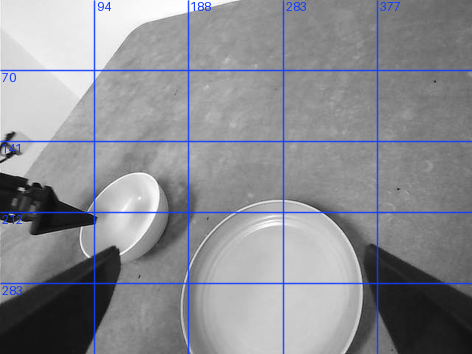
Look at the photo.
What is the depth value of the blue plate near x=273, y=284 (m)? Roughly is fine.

0.36

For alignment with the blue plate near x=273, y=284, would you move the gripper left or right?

right

